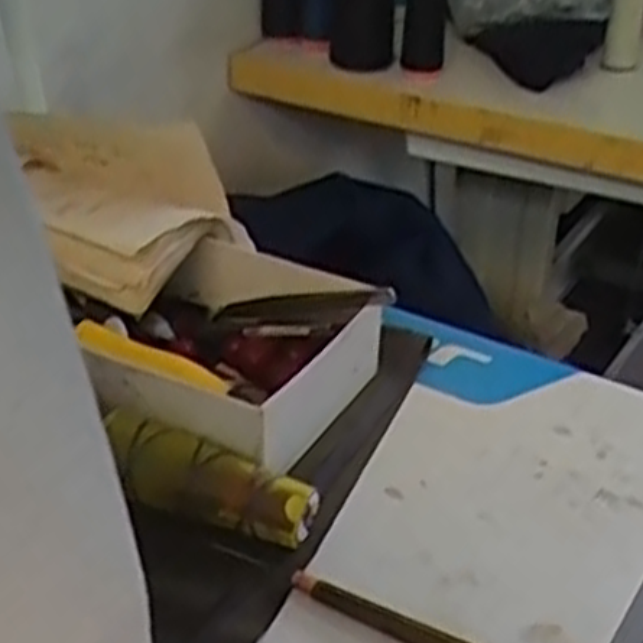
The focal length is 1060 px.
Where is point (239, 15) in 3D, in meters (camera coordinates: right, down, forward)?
(-0.084, -0.309, 1.108)

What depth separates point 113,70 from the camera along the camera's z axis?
970 mm

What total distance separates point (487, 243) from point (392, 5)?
1.348 feet

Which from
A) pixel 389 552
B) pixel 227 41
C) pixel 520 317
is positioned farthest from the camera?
pixel 520 317

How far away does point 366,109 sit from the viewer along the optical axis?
105.1 cm

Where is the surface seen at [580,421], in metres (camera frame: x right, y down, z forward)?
(0.145, 0.056, 0.599)

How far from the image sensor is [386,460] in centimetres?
56.8

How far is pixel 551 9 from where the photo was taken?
1.07 meters

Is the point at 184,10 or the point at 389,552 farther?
the point at 184,10

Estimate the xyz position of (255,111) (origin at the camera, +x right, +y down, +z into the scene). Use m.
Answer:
(-0.075, -0.235, 1.221)

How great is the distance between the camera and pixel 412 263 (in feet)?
3.90

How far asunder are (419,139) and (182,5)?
10.13 inches

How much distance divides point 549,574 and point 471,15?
2.509 feet

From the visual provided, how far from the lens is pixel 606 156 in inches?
38.42

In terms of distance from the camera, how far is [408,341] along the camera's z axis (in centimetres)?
64.3

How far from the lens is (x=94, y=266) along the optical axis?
0.59 meters

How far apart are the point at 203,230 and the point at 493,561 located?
0.858ft

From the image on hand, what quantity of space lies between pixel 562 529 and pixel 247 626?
16.8 cm

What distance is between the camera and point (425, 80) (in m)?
1.06

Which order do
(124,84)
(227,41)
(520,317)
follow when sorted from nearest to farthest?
(124,84) < (227,41) < (520,317)

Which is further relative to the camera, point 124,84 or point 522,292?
point 522,292

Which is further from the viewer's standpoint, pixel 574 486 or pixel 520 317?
pixel 520 317

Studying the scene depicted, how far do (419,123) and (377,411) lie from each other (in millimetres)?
489
